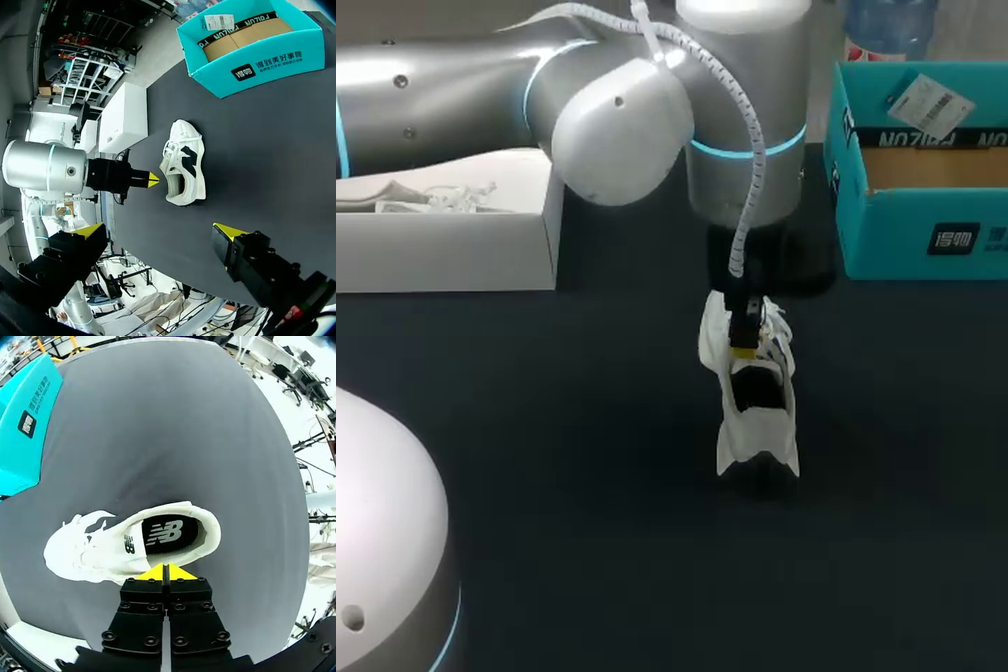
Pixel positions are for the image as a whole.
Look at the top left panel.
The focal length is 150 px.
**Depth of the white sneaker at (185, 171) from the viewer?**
about 16.4 inches

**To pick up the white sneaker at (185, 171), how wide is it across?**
about 5.1 inches

